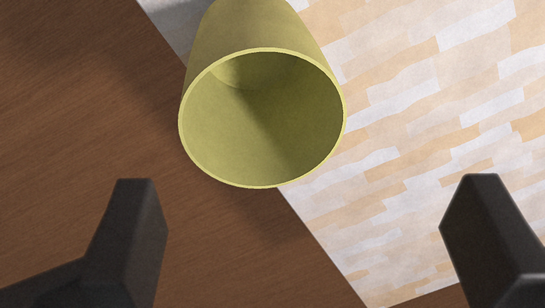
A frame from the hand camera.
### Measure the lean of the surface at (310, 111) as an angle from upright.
Approximately 2 degrees.

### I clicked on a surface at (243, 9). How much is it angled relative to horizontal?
Approximately 87 degrees.

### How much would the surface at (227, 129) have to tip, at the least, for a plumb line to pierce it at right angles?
Approximately 88 degrees.

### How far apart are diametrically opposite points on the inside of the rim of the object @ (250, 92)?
Approximately 12.7cm.

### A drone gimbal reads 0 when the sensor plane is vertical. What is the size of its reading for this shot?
Approximately 51 degrees.

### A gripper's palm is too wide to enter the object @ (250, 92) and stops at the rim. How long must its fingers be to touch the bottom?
Approximately 16.2cm.

